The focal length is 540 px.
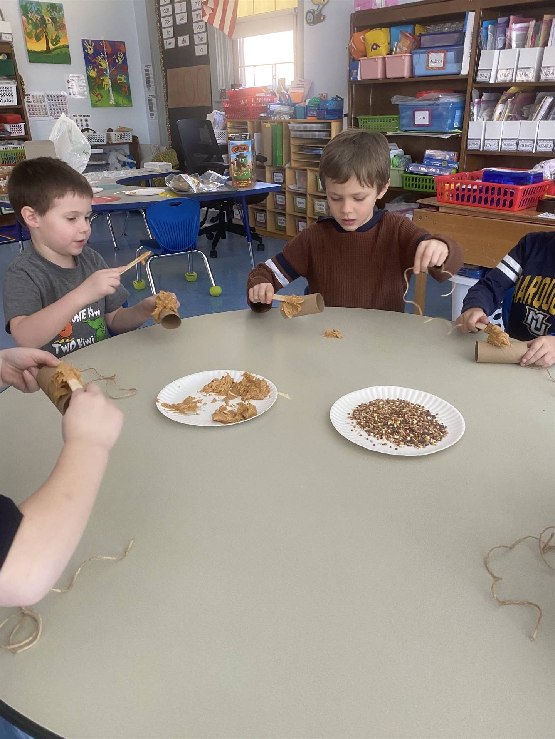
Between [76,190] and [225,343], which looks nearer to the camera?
[225,343]

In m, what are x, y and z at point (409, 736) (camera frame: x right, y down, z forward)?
(0.11, 0.31, 0.46)

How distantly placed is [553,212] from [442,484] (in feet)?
7.56

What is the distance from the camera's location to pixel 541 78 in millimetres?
3012

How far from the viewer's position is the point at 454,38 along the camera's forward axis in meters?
3.38

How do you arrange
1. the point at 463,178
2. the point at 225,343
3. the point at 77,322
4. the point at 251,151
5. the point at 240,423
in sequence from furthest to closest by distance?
the point at 251,151 → the point at 463,178 → the point at 77,322 → the point at 225,343 → the point at 240,423

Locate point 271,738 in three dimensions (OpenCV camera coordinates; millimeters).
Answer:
(-5, 318, 463)

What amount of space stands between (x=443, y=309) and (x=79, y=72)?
5.87 metres

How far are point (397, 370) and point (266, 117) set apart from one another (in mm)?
4570

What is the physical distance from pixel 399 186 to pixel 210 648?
4.03 m

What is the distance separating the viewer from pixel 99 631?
1.84ft

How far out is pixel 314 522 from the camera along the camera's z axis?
0.70 metres

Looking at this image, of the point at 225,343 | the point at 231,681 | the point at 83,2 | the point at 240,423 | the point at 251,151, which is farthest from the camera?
the point at 83,2

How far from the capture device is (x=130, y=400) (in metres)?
1.02

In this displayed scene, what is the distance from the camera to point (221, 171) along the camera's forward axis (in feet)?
15.5

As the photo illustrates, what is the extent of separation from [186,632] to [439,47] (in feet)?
12.9

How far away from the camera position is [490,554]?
64 cm

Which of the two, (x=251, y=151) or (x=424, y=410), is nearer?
(x=424, y=410)

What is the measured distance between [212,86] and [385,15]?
10.3 feet

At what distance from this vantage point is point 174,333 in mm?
1352

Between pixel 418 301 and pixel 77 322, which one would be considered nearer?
pixel 77 322

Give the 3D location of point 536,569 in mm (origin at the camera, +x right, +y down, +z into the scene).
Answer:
(298, 231, 620)

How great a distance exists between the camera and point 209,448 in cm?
87
